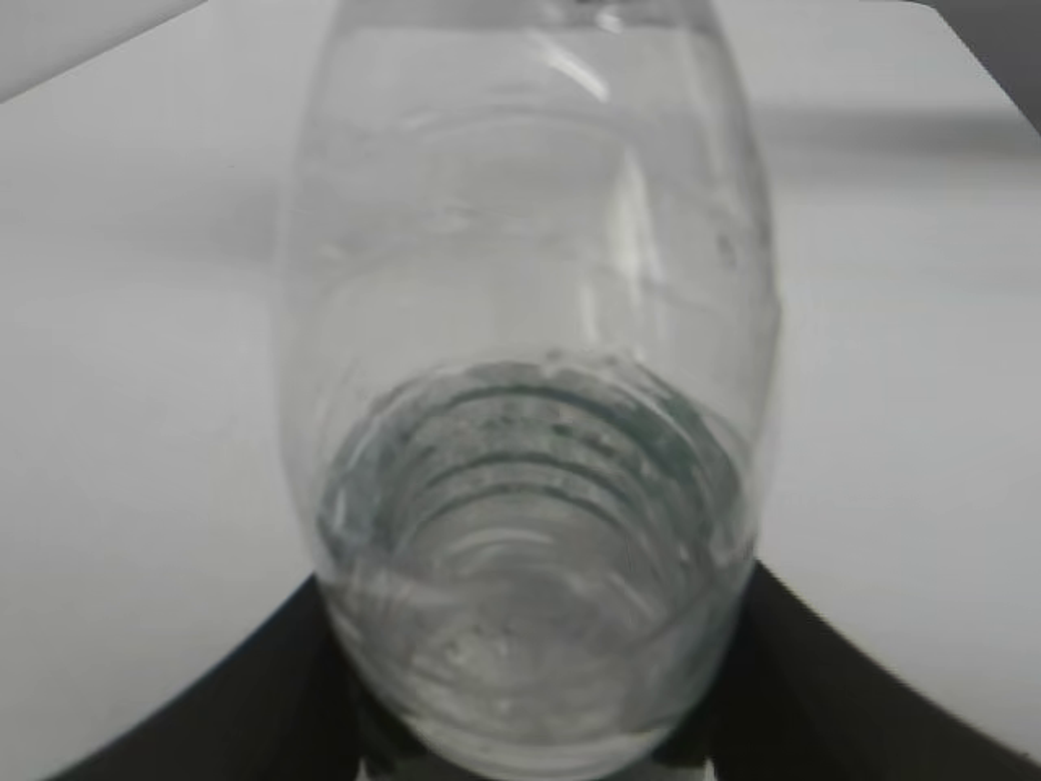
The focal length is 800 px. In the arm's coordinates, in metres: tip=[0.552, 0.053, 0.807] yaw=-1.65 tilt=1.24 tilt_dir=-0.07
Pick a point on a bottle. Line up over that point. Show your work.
Bottle: pixel (529, 308)
Going straight down, the gripper lands at: (543, 763)
Gap right in the image ~ -0.002 m
Gap up in the image ~ 0.166 m
Image right, in the arm's axes = (cos(yaw), sin(yaw)) = (cos(-1.65), sin(-1.65)) = (-0.079, -0.997)
Image up, in the arm's axes = (-sin(yaw), cos(yaw)) = (0.997, -0.079)
Move = gap right * image right + gap up * image up = -0.002 * (-0.079, -0.997) + 0.166 * (0.997, -0.079) = (0.166, -0.011) m
Goal = tip + move = (0.552, 0.053) + (0.166, -0.011) = (0.718, 0.042) m
Length of the move = sqrt(0.166**2 + (-0.011)**2) = 0.166 m
Already lined up (within 0.02 m)? 0.166 >= 0.02, so no
